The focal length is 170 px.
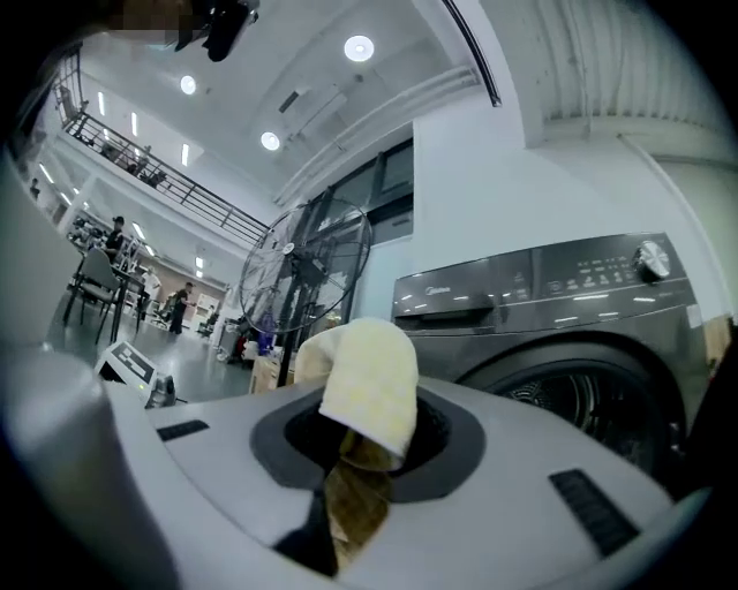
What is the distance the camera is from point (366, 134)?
3176 mm

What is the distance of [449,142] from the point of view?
1.62 metres

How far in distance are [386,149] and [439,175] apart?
8.587 ft

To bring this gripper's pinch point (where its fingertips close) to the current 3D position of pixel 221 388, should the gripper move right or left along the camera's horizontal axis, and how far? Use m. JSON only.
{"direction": "left", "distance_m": 1.506}

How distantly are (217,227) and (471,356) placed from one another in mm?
5818

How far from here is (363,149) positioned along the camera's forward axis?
3317mm

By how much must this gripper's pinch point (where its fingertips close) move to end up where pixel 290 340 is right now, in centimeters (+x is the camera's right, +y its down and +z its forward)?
(-37.0, 19.2, 63.9)

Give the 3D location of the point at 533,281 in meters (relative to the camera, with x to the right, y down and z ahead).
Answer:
(0.242, -0.009, 0.205)

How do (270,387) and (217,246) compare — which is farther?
(217,246)

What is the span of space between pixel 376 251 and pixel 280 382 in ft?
6.04

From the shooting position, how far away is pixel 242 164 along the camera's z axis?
13.132 feet

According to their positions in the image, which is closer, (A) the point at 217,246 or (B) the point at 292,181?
(A) the point at 217,246

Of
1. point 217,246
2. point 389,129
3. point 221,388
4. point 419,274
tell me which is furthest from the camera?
point 217,246

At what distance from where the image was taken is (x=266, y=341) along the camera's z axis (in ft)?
8.64

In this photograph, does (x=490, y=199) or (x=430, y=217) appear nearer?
(x=490, y=199)

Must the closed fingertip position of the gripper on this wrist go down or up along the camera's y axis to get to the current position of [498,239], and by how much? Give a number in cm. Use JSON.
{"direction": "up", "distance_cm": 37.2}

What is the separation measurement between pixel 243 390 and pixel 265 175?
19.782ft

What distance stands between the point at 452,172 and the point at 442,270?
5.528 feet

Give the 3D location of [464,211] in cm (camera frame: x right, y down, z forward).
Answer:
(72.6, -59.9, 121.2)

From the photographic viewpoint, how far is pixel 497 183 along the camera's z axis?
1.10m

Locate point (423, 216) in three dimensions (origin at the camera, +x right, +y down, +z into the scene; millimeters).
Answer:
(460, -632, 1441)

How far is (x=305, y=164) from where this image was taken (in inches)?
169.87

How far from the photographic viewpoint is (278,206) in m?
5.47

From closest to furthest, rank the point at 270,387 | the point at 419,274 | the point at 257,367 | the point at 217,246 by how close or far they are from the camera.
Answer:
the point at 419,274 → the point at 270,387 → the point at 257,367 → the point at 217,246

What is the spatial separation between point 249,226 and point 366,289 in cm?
492.3

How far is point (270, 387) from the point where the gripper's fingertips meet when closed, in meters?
1.09

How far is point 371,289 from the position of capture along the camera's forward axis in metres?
2.01
